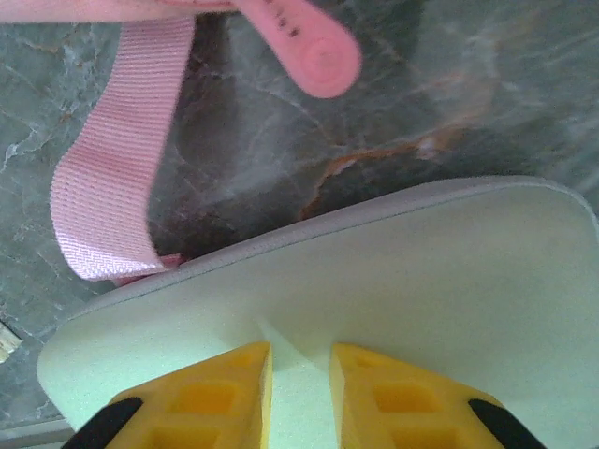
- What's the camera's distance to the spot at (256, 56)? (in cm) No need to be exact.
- 10 centimetres
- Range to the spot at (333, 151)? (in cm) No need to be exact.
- 11 centimetres
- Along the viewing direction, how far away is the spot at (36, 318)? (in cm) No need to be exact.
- 16 centimetres
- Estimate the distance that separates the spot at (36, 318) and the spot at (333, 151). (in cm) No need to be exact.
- 15 centimetres
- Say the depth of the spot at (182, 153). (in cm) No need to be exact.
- 11 centimetres
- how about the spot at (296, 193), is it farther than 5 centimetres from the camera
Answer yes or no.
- yes
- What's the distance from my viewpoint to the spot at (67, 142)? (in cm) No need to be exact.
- 12 centimetres
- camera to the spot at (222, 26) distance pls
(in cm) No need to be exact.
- 9 centimetres
